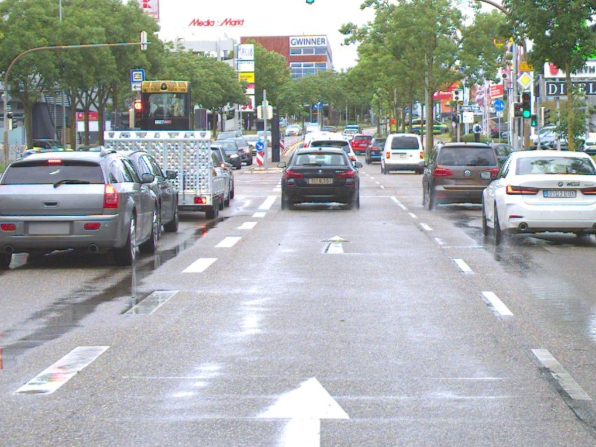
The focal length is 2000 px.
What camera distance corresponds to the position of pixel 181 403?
39.4 feet

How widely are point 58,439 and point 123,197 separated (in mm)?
14702

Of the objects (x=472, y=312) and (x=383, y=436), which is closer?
(x=383, y=436)

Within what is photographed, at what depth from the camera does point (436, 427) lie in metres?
11.2

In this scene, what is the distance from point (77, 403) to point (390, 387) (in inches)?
83.0

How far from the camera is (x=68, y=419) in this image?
11.2m

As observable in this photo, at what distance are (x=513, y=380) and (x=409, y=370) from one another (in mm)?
906

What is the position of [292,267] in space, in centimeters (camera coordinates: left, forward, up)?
(7, 2477, -54)

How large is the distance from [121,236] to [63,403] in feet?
42.9

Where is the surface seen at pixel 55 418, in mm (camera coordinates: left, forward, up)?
(1379, 11482, -1099)

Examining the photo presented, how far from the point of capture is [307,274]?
77.5 feet

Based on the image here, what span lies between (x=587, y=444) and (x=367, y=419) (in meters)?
1.53

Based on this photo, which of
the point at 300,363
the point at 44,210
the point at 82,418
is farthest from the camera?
the point at 44,210

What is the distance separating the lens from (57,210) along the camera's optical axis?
25041 mm

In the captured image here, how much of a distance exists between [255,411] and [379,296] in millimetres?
8851

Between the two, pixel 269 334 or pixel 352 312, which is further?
pixel 352 312

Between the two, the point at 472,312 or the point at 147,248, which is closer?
the point at 472,312

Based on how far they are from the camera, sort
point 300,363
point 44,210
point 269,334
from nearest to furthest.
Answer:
1. point 300,363
2. point 269,334
3. point 44,210

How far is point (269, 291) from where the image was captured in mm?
20746

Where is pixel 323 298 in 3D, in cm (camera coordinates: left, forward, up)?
(-26, 2000, -74)

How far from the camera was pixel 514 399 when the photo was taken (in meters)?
12.4

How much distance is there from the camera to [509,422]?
11.3m

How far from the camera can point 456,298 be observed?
65.7ft
